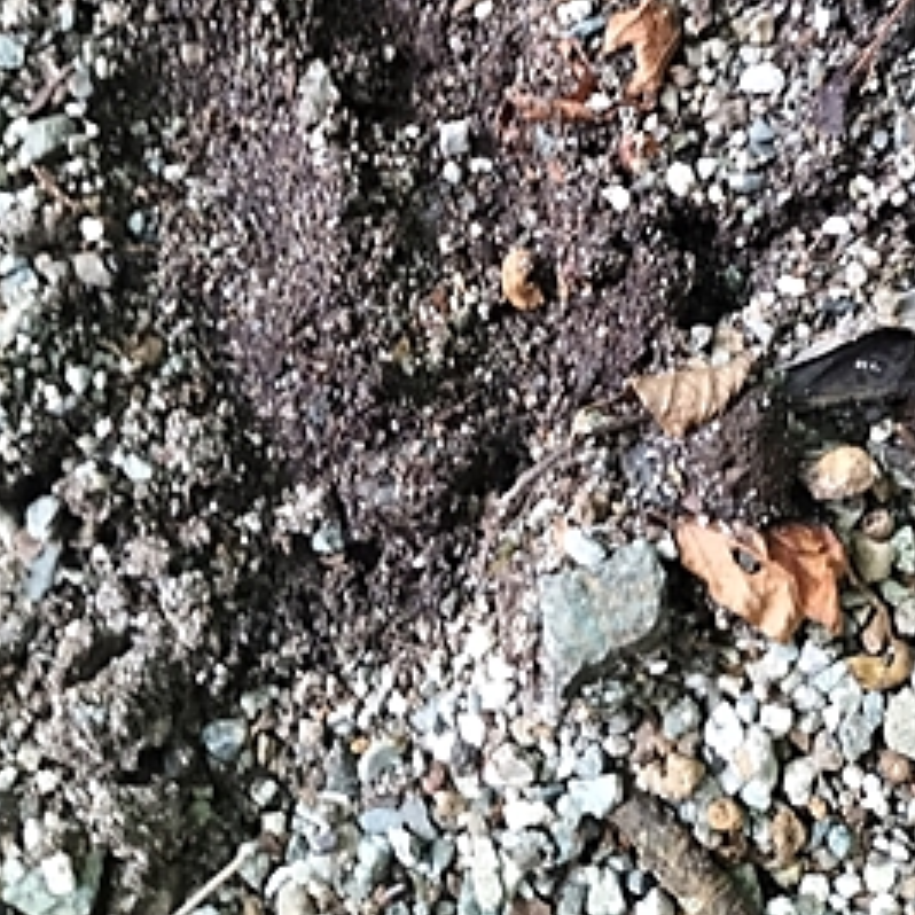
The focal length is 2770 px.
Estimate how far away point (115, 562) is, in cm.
49.8
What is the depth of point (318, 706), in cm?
49.4
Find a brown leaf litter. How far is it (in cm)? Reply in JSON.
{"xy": [768, 572], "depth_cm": 46.5}
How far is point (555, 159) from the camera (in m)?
0.504
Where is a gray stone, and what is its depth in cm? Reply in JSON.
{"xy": [600, 614], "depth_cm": 46.6}
